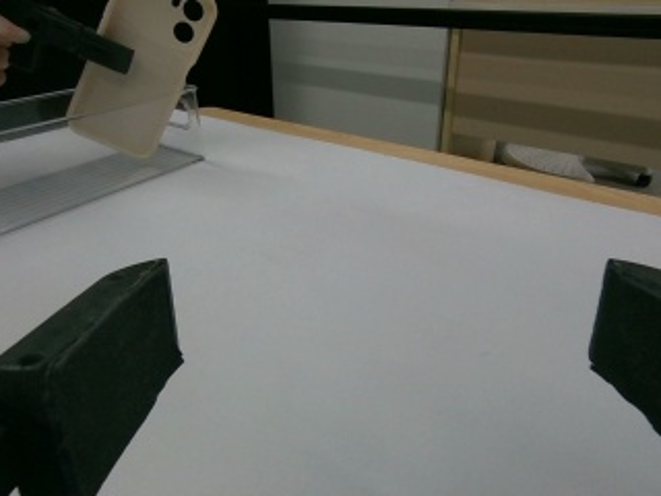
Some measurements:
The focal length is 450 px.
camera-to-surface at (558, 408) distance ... 8 inches.
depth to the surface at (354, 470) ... 7 inches.
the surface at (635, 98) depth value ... 46 inches.
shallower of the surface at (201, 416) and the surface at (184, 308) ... The surface at (201, 416).
